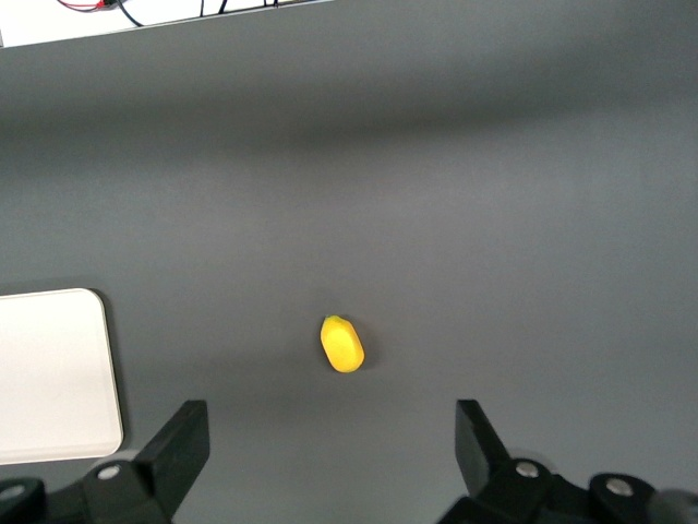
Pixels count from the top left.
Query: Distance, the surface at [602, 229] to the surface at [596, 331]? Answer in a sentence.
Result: They're about 134 mm apart.
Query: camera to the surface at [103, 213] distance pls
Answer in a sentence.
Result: It's roughly 604 mm from the lens.
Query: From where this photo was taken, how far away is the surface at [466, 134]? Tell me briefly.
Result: 557 mm, roughly.
